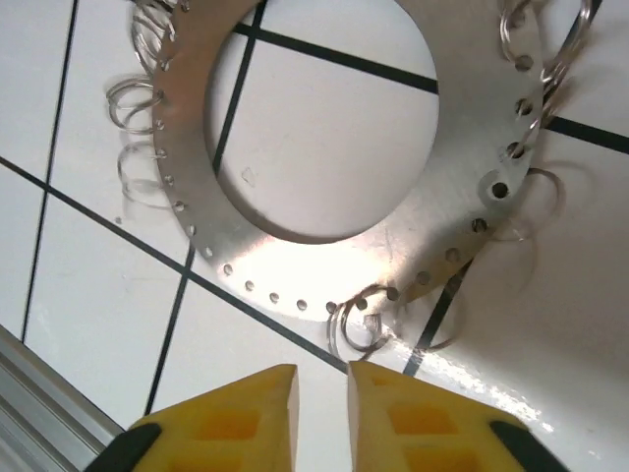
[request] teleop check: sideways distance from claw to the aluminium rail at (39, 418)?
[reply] Left: 16.8 centimeters
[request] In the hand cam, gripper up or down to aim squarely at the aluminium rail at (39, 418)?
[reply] Down
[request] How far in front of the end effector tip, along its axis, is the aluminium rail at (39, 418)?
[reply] 9.1 centimeters
